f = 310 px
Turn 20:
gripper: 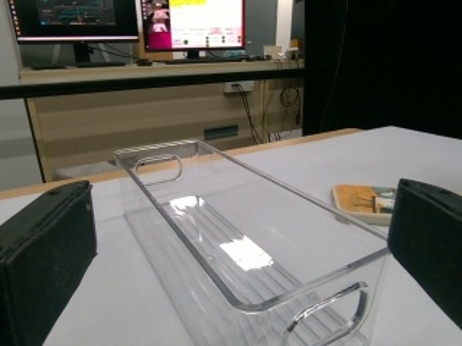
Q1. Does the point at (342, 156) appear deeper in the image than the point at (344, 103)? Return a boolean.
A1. false

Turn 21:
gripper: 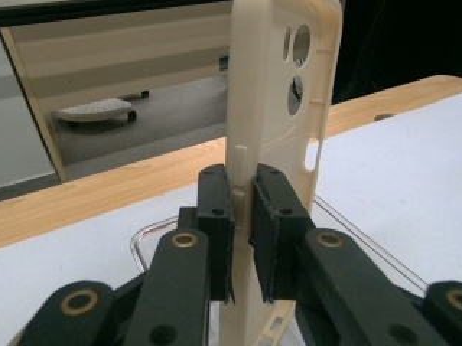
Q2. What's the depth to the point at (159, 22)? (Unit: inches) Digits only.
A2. 47.1

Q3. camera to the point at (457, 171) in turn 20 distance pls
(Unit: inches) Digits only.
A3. 18.8

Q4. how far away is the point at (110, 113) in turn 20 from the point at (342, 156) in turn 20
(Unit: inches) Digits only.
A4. 45.8

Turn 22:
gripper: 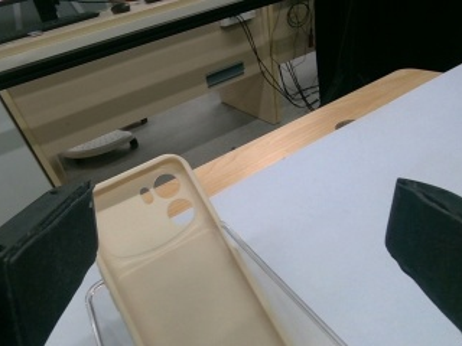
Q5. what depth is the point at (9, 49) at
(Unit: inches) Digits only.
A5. 39.7

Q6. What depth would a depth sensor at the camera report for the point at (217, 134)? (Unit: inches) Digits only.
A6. 72.1

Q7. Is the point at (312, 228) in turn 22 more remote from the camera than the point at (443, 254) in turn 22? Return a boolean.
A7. true

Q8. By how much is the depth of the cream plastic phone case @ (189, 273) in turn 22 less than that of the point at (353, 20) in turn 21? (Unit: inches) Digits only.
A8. 44.0

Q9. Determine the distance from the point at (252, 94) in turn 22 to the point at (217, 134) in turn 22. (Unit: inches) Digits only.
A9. 12.7

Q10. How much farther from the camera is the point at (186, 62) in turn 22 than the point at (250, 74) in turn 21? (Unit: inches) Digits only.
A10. 51.0

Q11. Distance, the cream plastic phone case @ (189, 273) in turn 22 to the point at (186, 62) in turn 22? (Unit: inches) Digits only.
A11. 51.9

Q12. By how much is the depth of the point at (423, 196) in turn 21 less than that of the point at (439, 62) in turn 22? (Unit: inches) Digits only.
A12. 36.3

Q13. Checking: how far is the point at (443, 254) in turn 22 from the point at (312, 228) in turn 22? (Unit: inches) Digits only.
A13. 9.0

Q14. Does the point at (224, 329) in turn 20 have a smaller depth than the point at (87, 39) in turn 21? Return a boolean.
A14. true

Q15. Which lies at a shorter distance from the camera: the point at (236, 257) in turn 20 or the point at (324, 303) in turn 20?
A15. point at (324, 303) in turn 20

